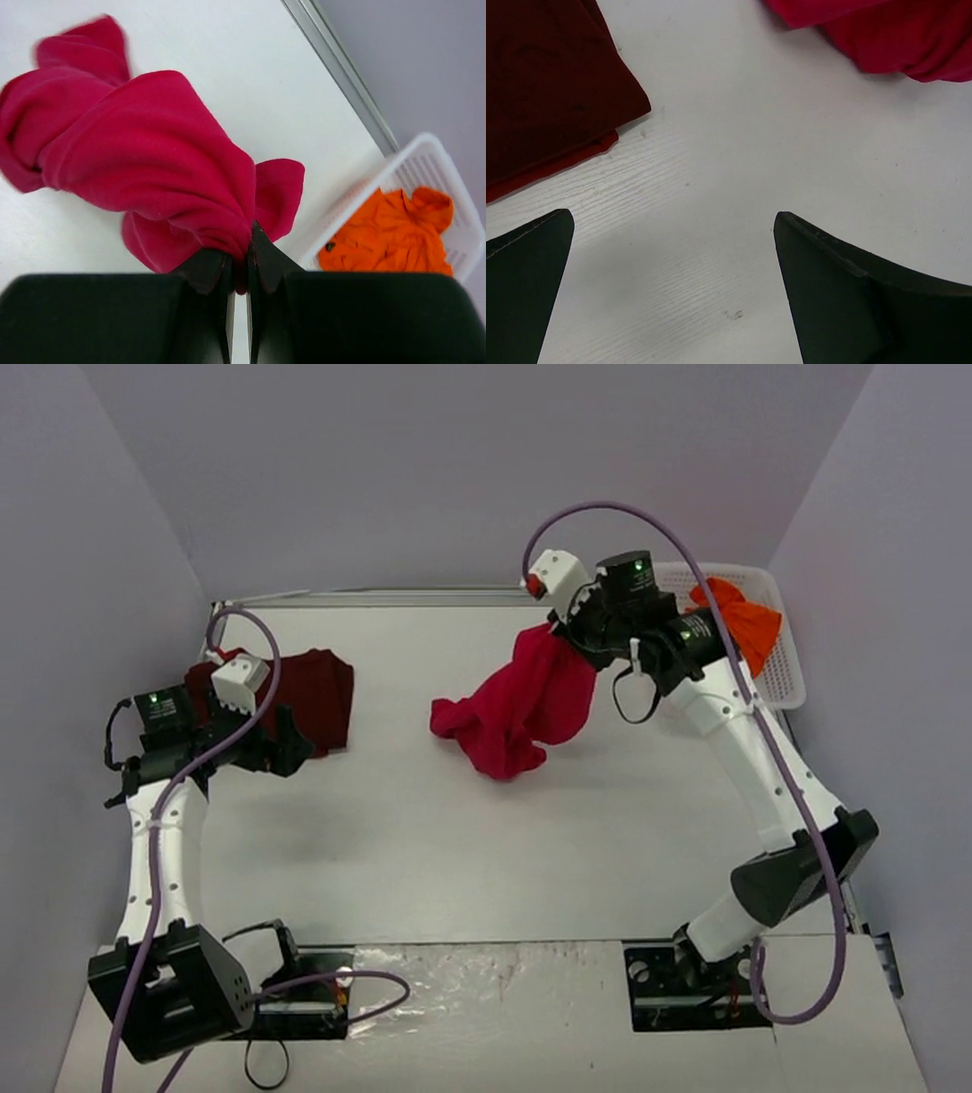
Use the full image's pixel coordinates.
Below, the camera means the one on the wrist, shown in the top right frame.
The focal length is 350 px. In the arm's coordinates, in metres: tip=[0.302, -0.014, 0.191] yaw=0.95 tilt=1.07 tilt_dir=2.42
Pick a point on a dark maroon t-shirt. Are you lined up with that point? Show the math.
Dark maroon t-shirt: at (492, 75)
Where the gripper would land, going straight down: (644, 229)
Offset right in the picture ≈ -0.124 m
Offset up in the picture ≈ 0.114 m
Picture right, in the arm's axes = (cos(yaw), sin(yaw)) = (cos(0.95), sin(0.95)) = (0.582, 0.813)
Picture up, in the arm's axes = (-sin(yaw), cos(yaw)) = (-0.813, 0.582)
Move = offset right × picture right + offset up × picture up = -0.124 × (0.582, 0.813) + 0.114 × (-0.813, 0.582) = (-0.165, -0.034) m
Target = tip + move = (0.302, -0.014) + (-0.165, -0.034) = (0.137, -0.048) m
Length of the move = √((-0.165)² + (-0.034)²) = 0.168 m
Lined up (within 0.02 m)? 0.168 ≥ 0.02, so no
